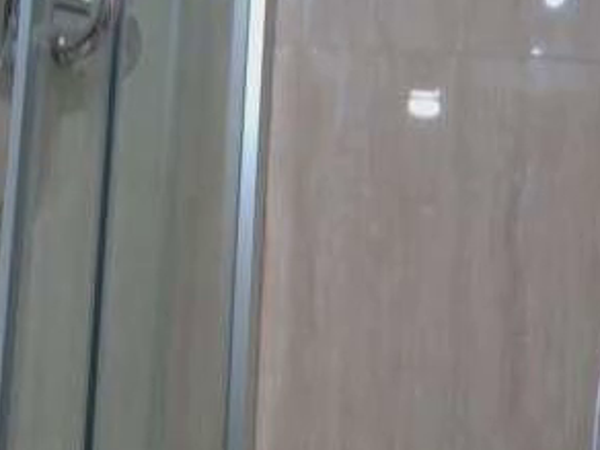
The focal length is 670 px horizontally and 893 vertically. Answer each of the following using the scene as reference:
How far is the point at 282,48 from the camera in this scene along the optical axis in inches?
40.22

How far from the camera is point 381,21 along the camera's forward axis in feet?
3.265

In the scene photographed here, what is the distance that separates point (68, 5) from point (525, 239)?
602 millimetres

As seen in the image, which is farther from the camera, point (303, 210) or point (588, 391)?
point (303, 210)

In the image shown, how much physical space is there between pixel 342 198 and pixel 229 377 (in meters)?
0.246

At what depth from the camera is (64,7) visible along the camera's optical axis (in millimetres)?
596

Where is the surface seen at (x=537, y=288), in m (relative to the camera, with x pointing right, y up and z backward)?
(0.329, -0.065, -0.895)

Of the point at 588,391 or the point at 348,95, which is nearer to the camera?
the point at 588,391

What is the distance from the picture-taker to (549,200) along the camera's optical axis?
35.69 inches

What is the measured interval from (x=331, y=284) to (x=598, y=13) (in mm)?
484

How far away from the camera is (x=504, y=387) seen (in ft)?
2.900

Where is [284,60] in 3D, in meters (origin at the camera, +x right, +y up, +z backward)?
(-0.020, 0.177, -1.017)

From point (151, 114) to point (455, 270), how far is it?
43.1cm

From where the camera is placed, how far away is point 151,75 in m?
0.733

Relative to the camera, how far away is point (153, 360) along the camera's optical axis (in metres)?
0.735

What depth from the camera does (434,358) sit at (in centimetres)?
91.1

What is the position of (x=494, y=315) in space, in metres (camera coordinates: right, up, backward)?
(0.269, -0.094, -0.902)

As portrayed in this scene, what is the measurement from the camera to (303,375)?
0.948 metres

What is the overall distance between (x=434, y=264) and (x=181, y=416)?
373mm

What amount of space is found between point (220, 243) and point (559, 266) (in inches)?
18.25
